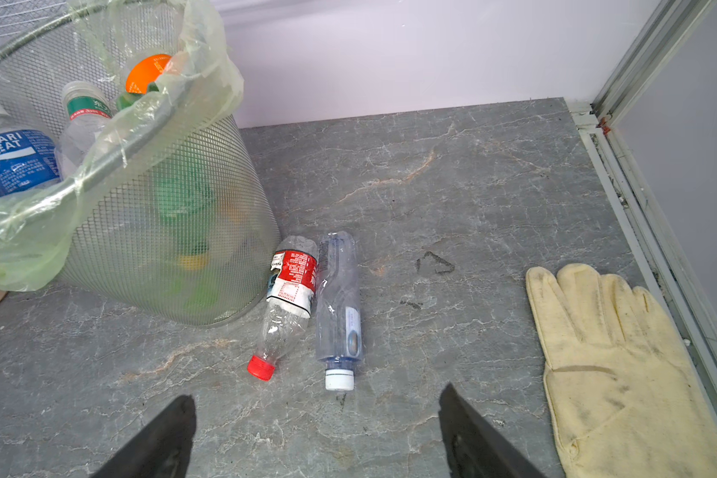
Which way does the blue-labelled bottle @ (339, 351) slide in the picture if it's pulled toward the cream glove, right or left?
right

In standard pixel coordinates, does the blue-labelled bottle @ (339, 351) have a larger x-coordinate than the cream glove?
no

